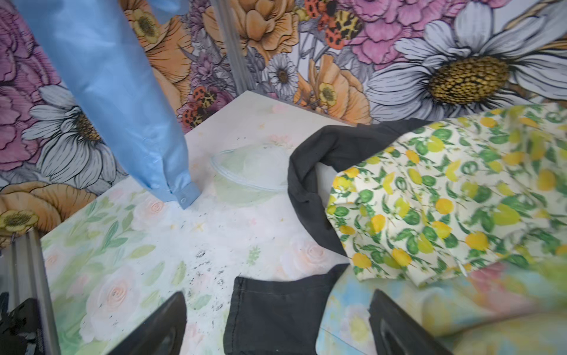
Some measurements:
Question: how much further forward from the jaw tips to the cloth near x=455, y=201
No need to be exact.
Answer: 17 cm

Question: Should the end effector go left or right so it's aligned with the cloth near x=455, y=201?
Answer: Right

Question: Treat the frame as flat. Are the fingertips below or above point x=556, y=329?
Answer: Above

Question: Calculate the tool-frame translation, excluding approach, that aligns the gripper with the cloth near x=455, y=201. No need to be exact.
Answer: Right: 25 cm; down: 5 cm

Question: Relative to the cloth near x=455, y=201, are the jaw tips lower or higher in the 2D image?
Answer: Lower

